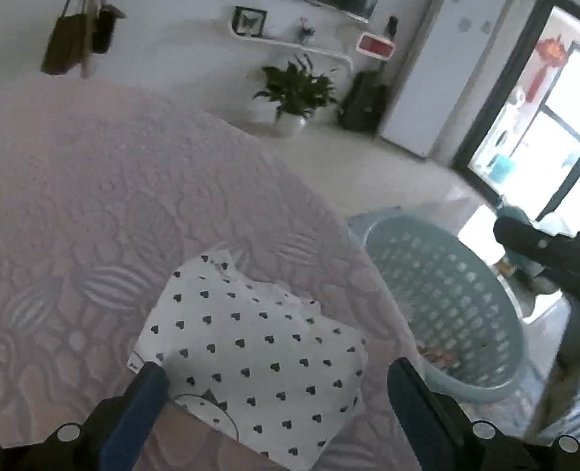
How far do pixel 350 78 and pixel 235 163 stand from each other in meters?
2.305

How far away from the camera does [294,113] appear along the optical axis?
185.6 cm

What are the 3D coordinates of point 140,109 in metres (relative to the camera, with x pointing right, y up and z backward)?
(-0.114, 0.102, -0.226)

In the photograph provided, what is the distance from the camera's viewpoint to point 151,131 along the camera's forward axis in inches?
8.11

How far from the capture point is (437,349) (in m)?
0.466

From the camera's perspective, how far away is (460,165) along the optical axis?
2.729 metres

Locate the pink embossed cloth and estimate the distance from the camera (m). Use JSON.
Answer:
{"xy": [37, 244], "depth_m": 0.119}

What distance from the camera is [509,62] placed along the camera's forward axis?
203.1cm

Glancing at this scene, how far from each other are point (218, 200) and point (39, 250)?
0.096m

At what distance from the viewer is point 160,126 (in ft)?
0.701

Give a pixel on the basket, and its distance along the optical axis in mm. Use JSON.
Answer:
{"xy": [439, 300], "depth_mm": 463}

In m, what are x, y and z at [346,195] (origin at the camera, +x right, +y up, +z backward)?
(0.294, 0.211, -1.684)

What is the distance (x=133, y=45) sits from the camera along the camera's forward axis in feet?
4.071

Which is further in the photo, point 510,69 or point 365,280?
point 510,69

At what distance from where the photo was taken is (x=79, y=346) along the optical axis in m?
0.096

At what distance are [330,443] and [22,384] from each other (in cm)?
11.4

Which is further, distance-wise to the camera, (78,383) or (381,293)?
(381,293)

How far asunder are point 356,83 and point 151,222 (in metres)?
2.426

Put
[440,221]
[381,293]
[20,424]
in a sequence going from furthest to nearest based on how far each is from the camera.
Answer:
[440,221]
[381,293]
[20,424]
